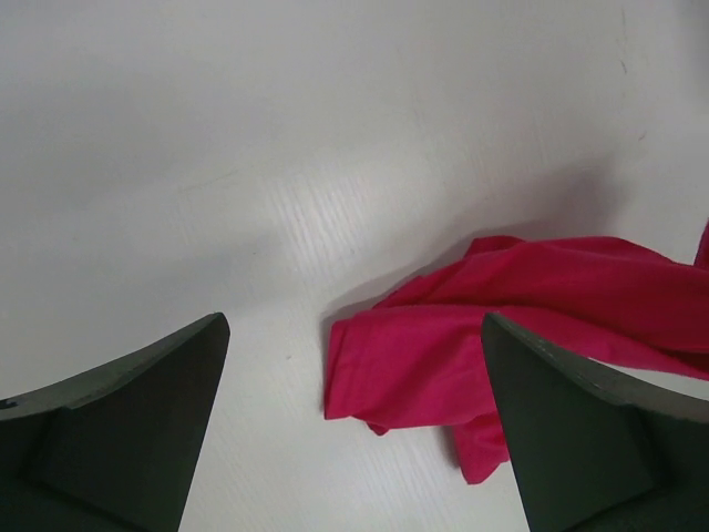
### If I'm looking through this camera, how far away is point [44, 286]?
~27.2cm

### How much distance separates the camera from point [121, 130]?
~27.2cm

### Please tell me the depth of point [563, 494] as seen from the camera.
~9.1cm

### If I'm looking through this camera, how far away is point [143, 255]?
~28.7cm

### What distance separates point [158, 472] from point [563, 494]?
~9.0cm

